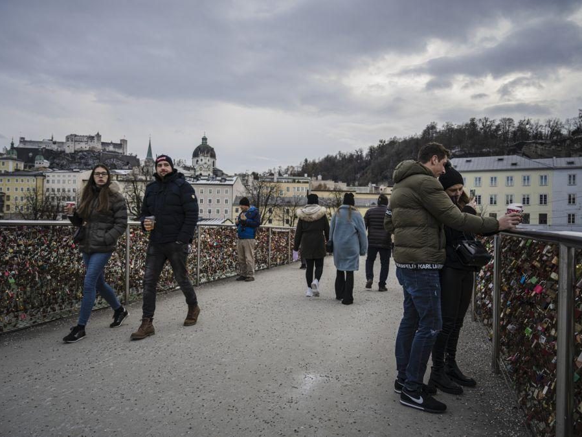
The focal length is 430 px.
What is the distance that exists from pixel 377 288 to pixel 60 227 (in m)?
6.05

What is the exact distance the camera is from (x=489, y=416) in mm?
3118

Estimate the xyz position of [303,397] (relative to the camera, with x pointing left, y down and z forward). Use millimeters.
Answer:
(-100, 1390, 3348)

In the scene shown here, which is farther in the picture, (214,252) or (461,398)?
(214,252)

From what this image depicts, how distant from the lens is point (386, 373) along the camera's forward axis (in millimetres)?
3938

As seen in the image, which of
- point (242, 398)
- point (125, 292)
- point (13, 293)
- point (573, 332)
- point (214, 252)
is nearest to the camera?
point (573, 332)

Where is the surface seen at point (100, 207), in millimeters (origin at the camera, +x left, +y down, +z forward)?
(2258, -126, 5034)

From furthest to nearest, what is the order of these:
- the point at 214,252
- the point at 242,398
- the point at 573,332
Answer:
1. the point at 214,252
2. the point at 242,398
3. the point at 573,332

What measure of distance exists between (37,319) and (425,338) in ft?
15.3

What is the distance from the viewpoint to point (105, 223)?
5081mm

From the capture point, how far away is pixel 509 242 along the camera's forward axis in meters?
3.87

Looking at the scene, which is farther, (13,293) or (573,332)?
(13,293)

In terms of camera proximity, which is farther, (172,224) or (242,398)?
(172,224)

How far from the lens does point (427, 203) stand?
321cm

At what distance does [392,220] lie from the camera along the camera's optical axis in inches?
141

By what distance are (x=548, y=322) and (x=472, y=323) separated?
11.5ft

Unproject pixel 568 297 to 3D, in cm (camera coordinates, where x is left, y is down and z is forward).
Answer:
(-148, 42, 231)

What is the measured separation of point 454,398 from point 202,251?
681 centimetres

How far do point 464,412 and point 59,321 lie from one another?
4.91m

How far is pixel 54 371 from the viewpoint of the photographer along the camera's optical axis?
3782 mm

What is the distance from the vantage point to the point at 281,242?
15.0 m

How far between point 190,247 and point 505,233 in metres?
6.56

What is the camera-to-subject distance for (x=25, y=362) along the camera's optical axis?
401 cm
